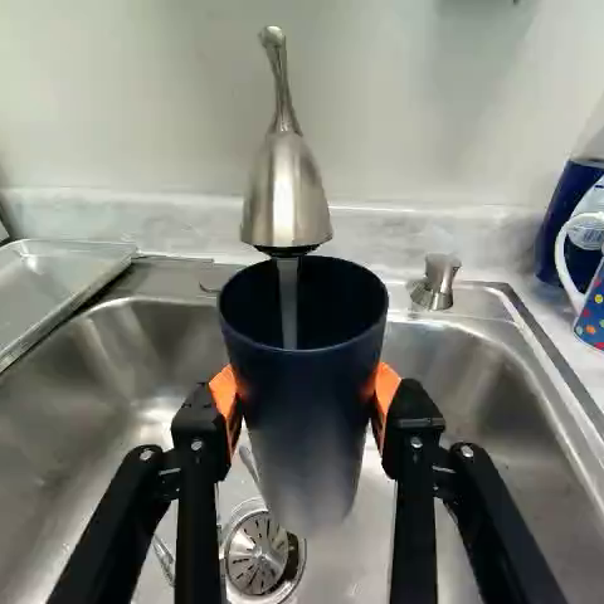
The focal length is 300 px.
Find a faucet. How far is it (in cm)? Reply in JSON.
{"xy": [430, 292], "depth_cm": 39.0}
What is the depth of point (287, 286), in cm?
16.2
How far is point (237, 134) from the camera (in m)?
0.41
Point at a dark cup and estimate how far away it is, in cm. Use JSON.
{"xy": [305, 395], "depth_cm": 12.2}
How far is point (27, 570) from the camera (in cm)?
32.5
